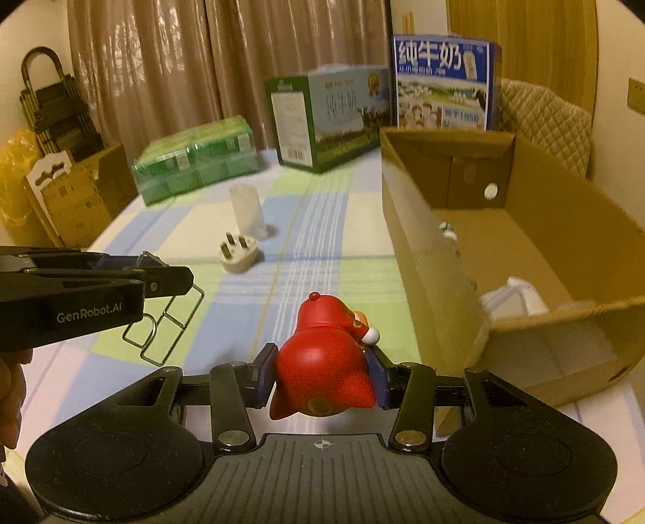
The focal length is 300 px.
### Kindly provide the distance between the spot at (280, 67) and the spot at (493, 149).
A. 3009 mm
B. 4504 mm
C. 1343 mm
D. 2010 mm
C

### So how far away from us is the spot at (208, 228) in this picture?
A. 464 mm
B. 232 mm
A

### How far would I have to move to get from the spot at (208, 228) to the spot at (398, 183) in a straight line?
A. 320 mm
B. 631 mm
A

### Between the spot at (516, 245) and the spot at (339, 295), how far is it?
A. 261 mm
B. 455 mm
A

### I need to know which is nearer the camera, the spot at (398, 183) or the spot at (339, 295).
A. the spot at (339, 295)
B. the spot at (398, 183)
B

### What's the range from the camera to the spot at (280, 67)?
A. 1998 mm
B. 1253 mm
B

### I want to know how far the spot at (516, 245) is from the camera.
A. 355 mm
B. 1629 mm
C. 761 mm
A

